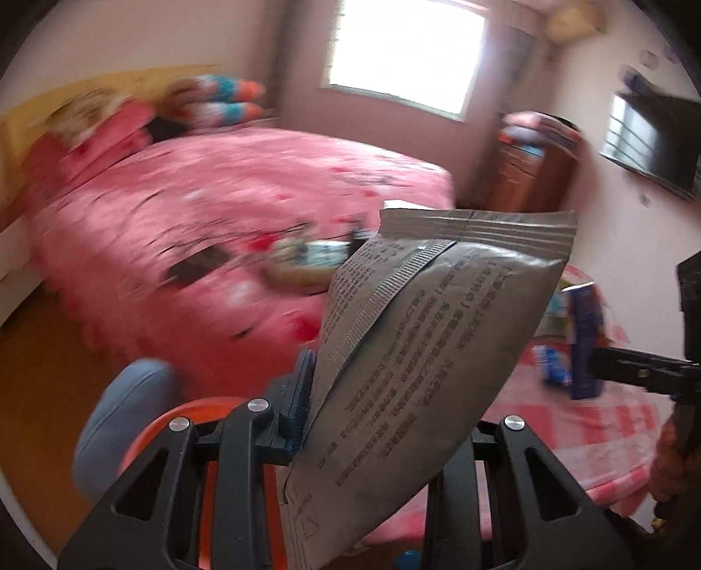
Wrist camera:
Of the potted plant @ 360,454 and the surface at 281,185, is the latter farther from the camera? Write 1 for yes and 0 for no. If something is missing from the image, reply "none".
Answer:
none
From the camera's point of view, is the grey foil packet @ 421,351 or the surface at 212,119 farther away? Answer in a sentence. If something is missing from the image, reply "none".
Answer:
The surface at 212,119 is the more distant one.
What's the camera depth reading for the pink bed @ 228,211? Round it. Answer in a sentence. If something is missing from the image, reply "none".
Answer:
Its depth is about 62 centimetres.
